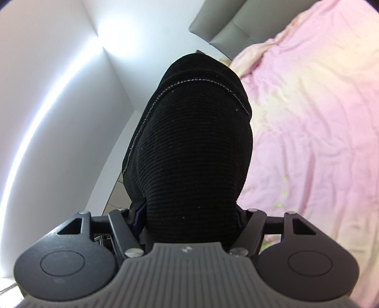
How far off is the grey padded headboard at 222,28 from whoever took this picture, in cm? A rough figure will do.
Estimated at 100 centimetres.
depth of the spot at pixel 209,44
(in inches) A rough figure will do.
Around 48 inches.
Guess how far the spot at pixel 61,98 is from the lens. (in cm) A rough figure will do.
162 centimetres, roughly.
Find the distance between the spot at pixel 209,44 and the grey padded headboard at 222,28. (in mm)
Estimated: 228 millimetres.
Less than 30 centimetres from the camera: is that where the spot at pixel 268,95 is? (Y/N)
N
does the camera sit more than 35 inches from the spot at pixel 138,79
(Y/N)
Y
